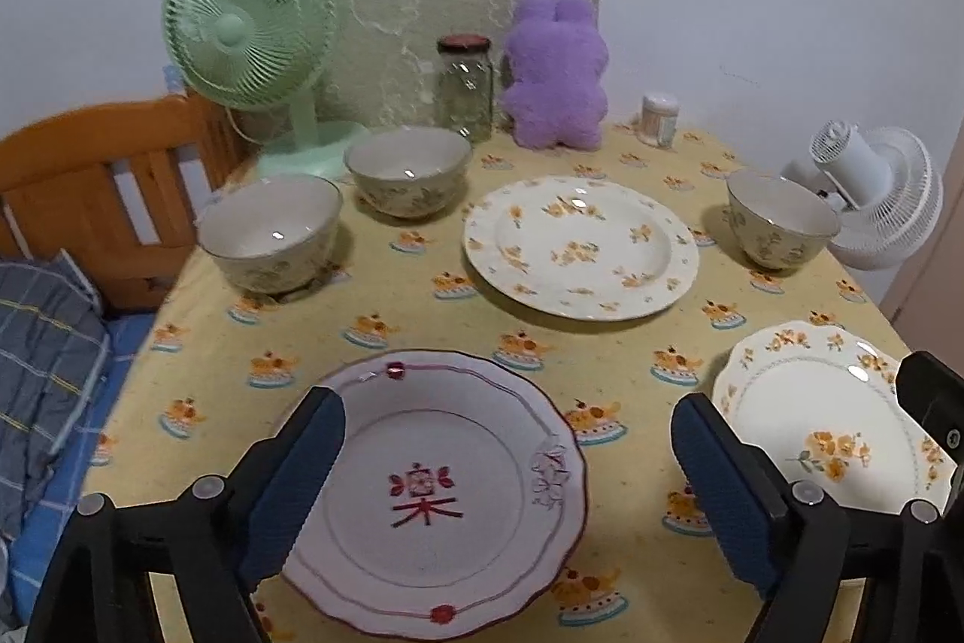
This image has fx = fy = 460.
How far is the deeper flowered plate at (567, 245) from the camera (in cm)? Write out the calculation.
Actual size: about 20.3 cm
Edge pixels: (464, 231), (697, 266)
Apparent size = sqrt((697 - 464)^2 + (266 - 231)^2) = 236 px
Depth = focal length * actual size / apparent size = 460 * 20.3 / 236 = 39.6 cm
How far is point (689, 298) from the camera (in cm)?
38.8
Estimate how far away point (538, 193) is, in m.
0.461
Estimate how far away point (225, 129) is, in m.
0.596
